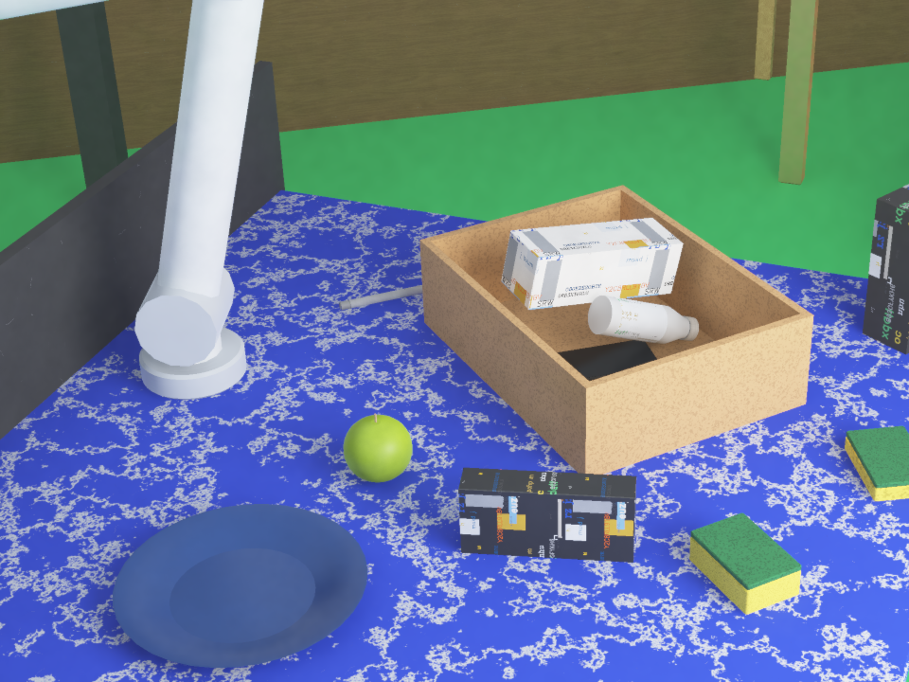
**Question:** Taking depth into account, what's the distance between the sponge located at (744, 563) and the box located at (590, 262)? Round it. Write numbers in words.
**Answer:** Forty-seven centimetres

**Question:** Check which of the plate located at (240, 585) and the box located at (590, 262) is farther from the camera.
**Answer:** The box

**Question:** I'd like the distance from the camera to the spot at pixel (491, 204). Round it. Write numbers in words.
**Answer:** Three hundred eighty-six centimetres

**Question:** How far back from the lens is the sponge located at (744, 563)? Round it. Write numbers in words.
**Answer:** One hundred fifty-eight centimetres

**Question:** How much distance separates the camera from the spot at pixel (596, 485)? Round it. Write numbers in words.
**Answer:** One hundred sixty-two centimetres

**Question:** Tell me which of the spot at pixel (168, 565) and the spot at pixel (377, 296) sits nearer to the lens.
**Answer:** The spot at pixel (168, 565)

